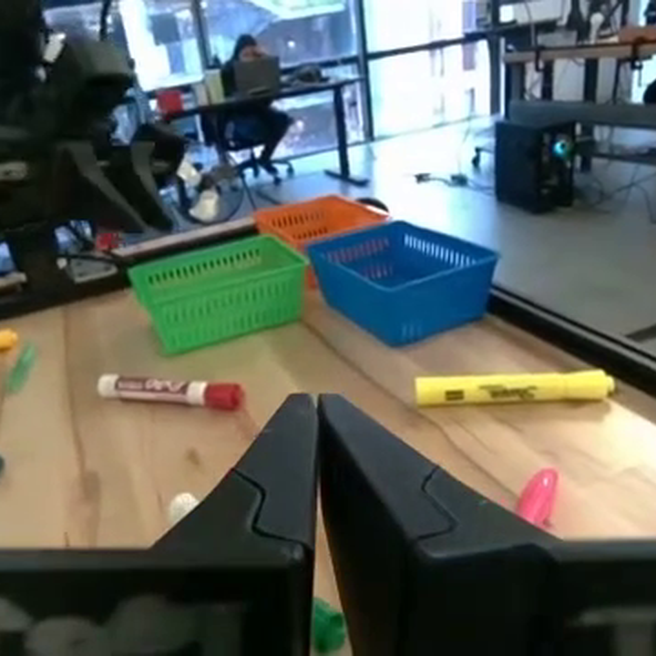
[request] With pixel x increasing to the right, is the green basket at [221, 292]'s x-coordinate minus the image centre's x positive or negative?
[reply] negative
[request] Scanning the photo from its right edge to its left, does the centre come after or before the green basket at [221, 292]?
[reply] before
